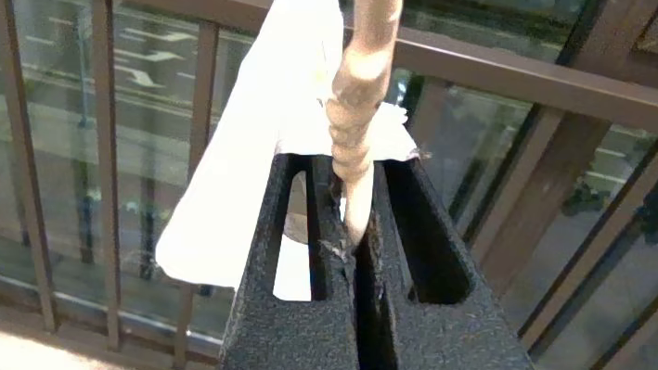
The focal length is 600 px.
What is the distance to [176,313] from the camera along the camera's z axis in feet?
3.584

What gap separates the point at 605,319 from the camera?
2.893 ft

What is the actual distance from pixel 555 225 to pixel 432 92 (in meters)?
0.257

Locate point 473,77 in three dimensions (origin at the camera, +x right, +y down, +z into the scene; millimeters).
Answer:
(144, -110, 612)

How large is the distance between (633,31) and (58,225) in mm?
877

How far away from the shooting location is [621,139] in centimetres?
68.4

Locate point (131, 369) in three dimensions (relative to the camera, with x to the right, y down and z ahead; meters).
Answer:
(-0.391, 0.361, 1.181)

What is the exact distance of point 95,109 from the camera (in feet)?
2.606

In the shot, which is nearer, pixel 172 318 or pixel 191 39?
pixel 191 39

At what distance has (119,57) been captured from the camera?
728mm

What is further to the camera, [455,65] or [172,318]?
[172,318]

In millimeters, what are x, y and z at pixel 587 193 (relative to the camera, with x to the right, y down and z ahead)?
(307, 9, 745)

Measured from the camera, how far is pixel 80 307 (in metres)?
1.144

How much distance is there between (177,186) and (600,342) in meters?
0.657

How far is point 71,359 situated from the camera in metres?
1.183

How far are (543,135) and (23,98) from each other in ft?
2.216

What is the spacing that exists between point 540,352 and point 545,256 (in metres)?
0.213

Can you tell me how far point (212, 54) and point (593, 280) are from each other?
0.579m

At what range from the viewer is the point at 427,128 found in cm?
71.4

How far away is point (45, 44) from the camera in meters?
0.733
